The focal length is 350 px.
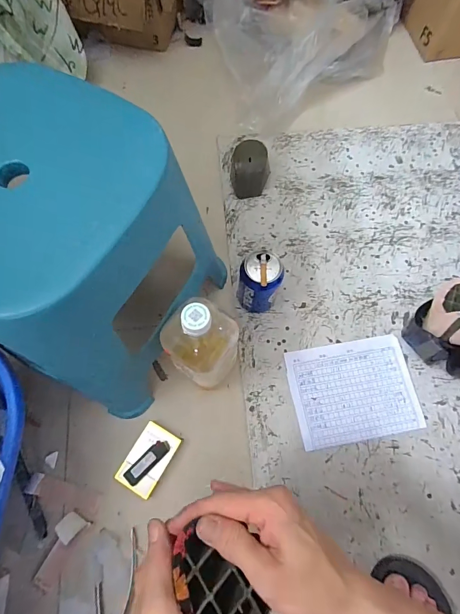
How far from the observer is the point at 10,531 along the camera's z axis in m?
0.473

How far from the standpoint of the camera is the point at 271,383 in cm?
55.3

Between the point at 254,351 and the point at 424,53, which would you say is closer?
the point at 254,351

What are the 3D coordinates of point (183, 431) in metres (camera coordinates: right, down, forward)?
(-0.070, 0.187, 0.527)

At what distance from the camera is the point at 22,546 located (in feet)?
1.546

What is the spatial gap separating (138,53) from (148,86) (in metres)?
0.103

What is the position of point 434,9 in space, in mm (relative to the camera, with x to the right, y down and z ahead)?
(447, -651, 764)

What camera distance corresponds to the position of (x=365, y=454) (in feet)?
1.698

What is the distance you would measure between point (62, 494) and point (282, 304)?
434mm

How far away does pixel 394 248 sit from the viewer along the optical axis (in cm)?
64.4

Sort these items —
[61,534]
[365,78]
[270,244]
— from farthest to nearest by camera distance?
[365,78], [270,244], [61,534]

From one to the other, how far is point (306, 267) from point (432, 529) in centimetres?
43.0

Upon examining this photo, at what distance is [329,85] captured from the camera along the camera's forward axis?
0.775m

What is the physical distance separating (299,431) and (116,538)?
0.294 metres

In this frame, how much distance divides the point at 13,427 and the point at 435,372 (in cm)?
58.8

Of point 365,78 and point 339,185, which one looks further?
point 365,78

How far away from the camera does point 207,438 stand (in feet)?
1.724

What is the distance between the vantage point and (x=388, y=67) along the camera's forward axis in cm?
81.0

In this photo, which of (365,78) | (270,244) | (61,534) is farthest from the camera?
(365,78)

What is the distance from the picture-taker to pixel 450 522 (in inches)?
19.32

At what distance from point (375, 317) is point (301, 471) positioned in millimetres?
277

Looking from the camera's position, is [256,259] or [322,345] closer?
[256,259]

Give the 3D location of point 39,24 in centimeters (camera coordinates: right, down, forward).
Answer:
(-38.5, -57.1, 70.5)
